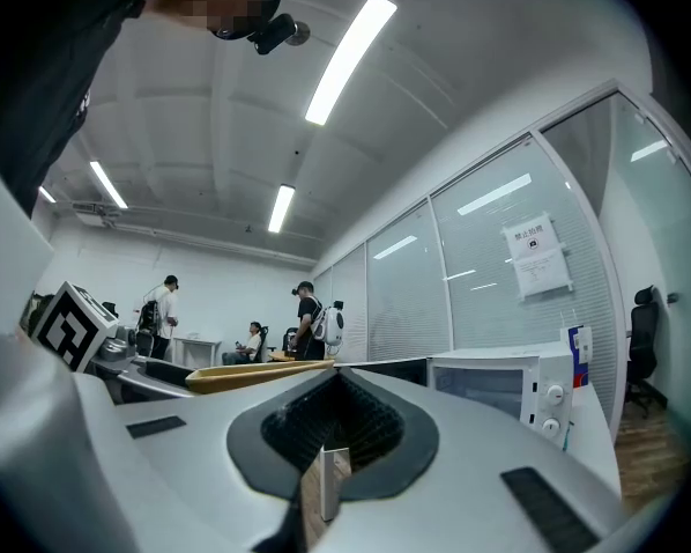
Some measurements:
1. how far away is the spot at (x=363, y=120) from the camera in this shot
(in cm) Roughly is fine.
187
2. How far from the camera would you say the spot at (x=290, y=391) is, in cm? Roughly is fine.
7
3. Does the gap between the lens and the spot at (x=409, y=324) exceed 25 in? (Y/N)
Y
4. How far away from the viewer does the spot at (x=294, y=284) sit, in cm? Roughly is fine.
399
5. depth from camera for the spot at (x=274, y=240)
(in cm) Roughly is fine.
390
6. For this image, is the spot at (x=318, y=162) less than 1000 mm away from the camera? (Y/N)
N
